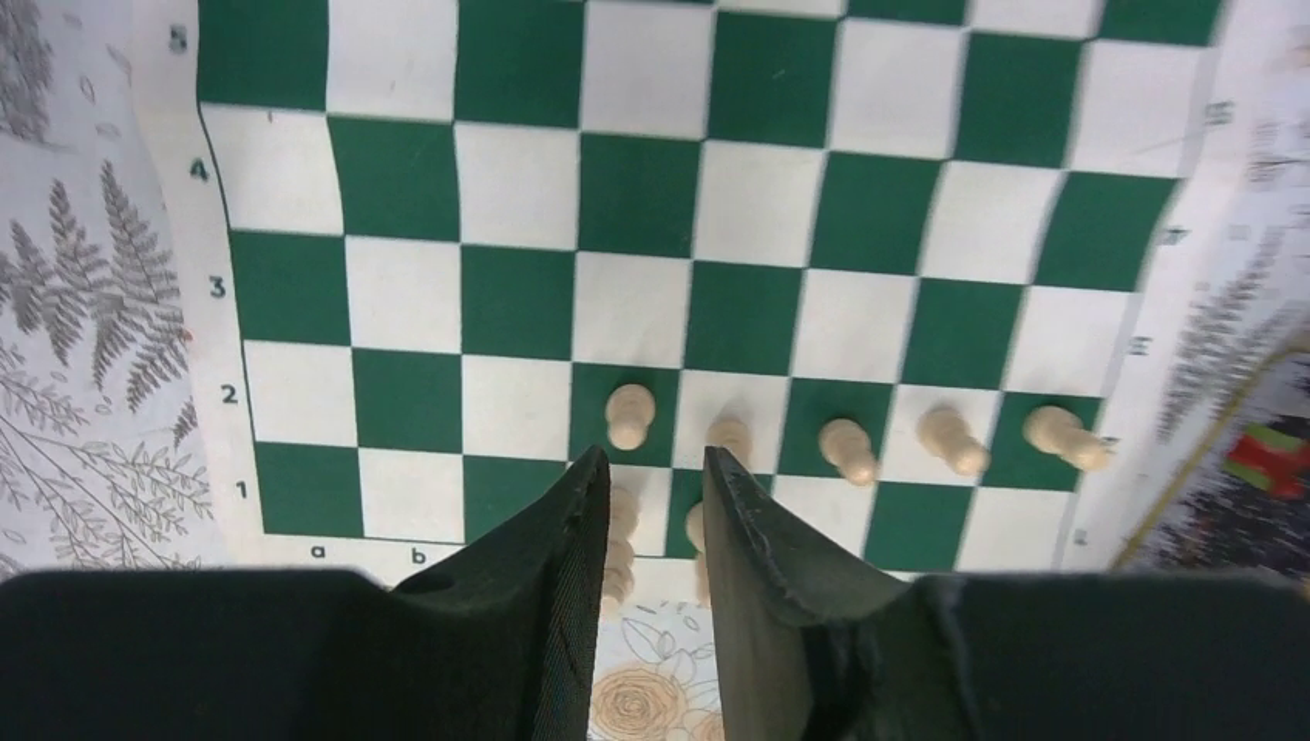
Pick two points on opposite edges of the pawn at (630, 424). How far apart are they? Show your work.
True span: about 2.2 cm
Edges: (630, 385), (630, 450)
Apparent span = 450 - 385 = 65 px
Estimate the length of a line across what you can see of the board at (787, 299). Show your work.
True span: about 32.4 cm
Edges: (187, 299), (1167, 299)
Apparent span = 1167 - 187 = 980 px
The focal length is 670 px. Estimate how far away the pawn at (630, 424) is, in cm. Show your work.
Distance from the camera = focal length * true span / apparent span = 670 * 2.2 / 65 = 22.7 cm
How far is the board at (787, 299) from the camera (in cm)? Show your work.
Distance from the camera = focal length * true span / apparent span = 670 * 32.4 / 980 = 22.2 cm
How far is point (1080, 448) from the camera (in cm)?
21.0
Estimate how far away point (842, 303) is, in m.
0.219
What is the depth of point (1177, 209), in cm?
21.1
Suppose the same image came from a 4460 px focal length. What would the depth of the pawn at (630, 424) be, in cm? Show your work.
Distance from the camera = focal length * true span / apparent span = 4460 * 2.2 / 65 = 151.0 cm
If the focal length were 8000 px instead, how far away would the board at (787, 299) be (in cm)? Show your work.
Distance from the camera = focal length * true span / apparent span = 8000 * 32.4 / 980 = 264.5 cm
